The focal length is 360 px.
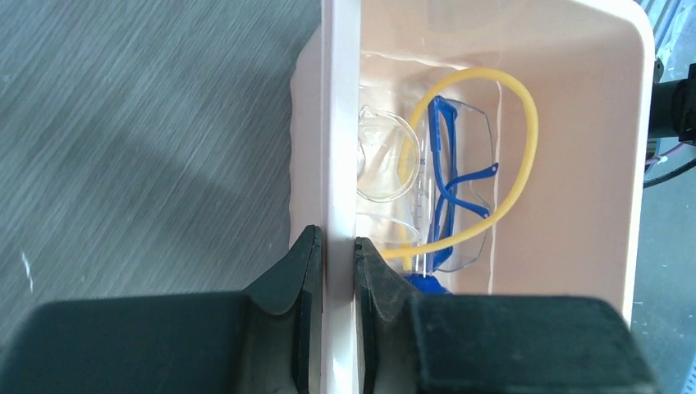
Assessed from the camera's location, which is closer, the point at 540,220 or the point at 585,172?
the point at 585,172

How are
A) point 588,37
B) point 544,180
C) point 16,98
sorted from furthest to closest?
point 544,180 → point 588,37 → point 16,98

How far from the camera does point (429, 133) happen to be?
0.310 metres

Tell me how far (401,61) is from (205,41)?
5.89 inches

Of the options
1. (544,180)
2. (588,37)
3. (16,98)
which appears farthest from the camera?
(544,180)

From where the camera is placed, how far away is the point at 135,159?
23.0 centimetres

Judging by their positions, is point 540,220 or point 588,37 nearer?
point 588,37

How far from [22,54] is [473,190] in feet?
1.096

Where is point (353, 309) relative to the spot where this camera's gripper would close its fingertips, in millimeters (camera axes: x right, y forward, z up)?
(5, -15, -24)

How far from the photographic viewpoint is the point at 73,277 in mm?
221

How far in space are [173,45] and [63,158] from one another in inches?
3.86

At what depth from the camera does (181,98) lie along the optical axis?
238 millimetres

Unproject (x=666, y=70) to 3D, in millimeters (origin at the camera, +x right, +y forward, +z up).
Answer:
(434, 478, 174)

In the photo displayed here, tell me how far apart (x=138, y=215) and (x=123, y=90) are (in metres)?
0.081

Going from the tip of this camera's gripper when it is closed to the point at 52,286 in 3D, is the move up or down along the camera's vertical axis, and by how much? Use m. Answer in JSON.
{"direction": "down", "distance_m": 0.036}

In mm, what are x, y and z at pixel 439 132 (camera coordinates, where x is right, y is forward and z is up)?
(81, 312, 57)

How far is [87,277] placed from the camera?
22.4 centimetres

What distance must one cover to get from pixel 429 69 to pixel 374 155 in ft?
0.280

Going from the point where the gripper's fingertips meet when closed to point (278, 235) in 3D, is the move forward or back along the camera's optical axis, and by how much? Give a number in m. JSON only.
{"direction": "forward", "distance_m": 0.123}

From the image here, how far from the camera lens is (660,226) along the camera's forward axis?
20.46 inches

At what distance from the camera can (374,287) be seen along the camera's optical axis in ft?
0.284

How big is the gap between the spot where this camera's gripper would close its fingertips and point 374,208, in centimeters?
15.8

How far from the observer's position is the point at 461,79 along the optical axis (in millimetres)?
286

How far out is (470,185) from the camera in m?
0.324

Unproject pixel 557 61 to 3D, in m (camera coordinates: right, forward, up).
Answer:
(0.153, 0.256, 0.099)

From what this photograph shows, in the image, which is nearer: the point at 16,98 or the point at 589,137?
the point at 16,98

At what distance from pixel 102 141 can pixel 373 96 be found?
0.196m
